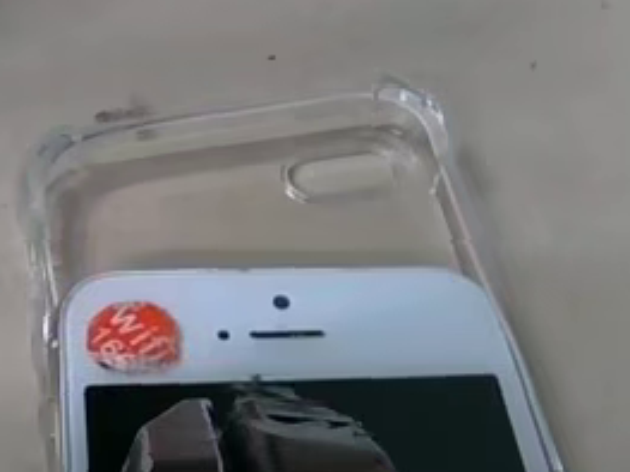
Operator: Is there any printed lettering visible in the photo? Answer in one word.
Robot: Yes
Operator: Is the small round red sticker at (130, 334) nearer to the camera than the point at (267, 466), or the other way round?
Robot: The point at (267, 466) is in front.
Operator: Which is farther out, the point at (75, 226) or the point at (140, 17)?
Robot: It would be the point at (140, 17).
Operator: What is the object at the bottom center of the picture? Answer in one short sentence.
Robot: It is a white smartphone.
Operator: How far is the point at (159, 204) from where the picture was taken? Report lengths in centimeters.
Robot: 13.5 centimeters or so.
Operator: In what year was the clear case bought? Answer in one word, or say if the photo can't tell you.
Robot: Unknown
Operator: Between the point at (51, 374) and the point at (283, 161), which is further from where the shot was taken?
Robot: The point at (283, 161) lies farther out.
